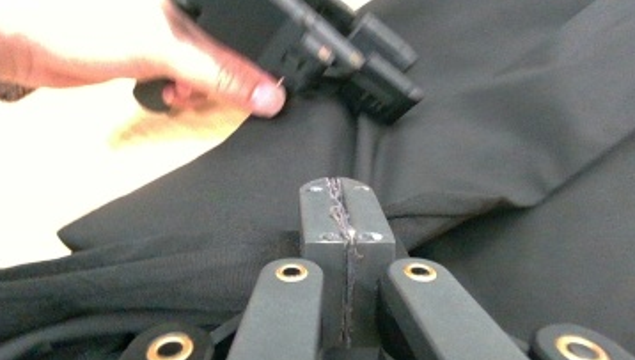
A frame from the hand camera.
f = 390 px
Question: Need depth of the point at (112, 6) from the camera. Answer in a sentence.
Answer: Relative to the camera, the point at (112, 6) sits at a depth of 6 inches.

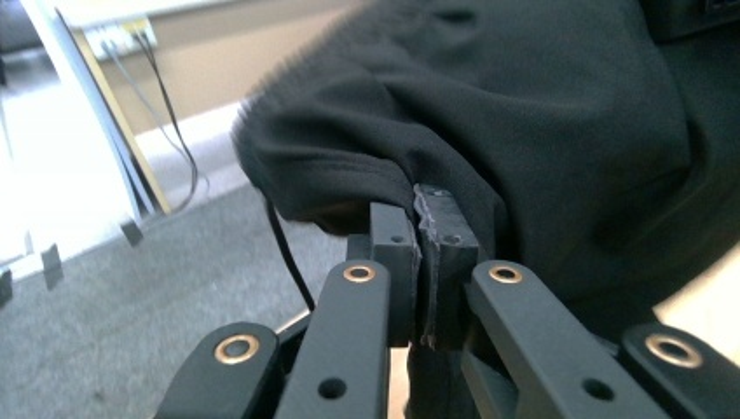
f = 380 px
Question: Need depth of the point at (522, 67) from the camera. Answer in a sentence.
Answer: Relative to the camera, the point at (522, 67) sits at a depth of 5 inches.

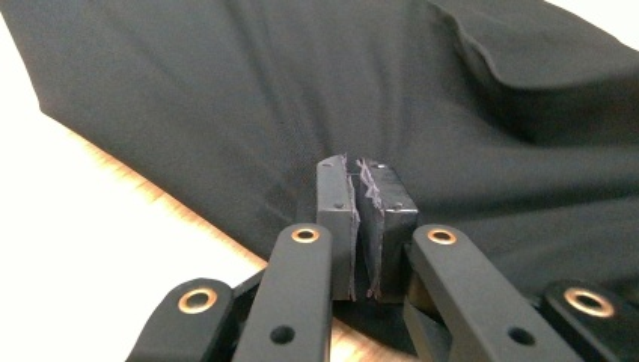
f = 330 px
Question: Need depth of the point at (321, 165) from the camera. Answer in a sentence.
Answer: Relative to the camera, the point at (321, 165) sits at a depth of 4 inches.

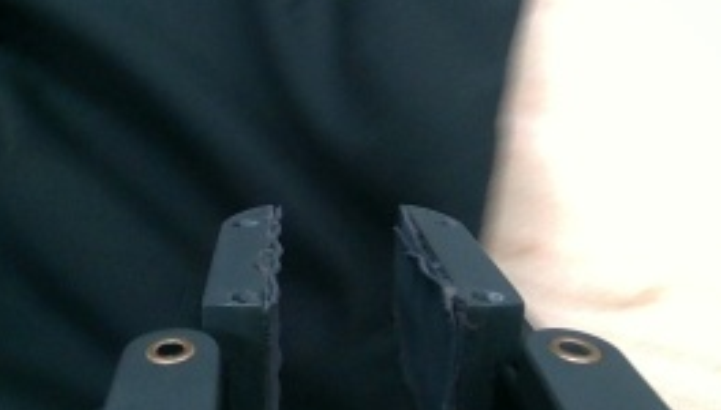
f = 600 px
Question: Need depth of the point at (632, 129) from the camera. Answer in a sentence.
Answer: Relative to the camera, the point at (632, 129) sits at a depth of 8 inches.

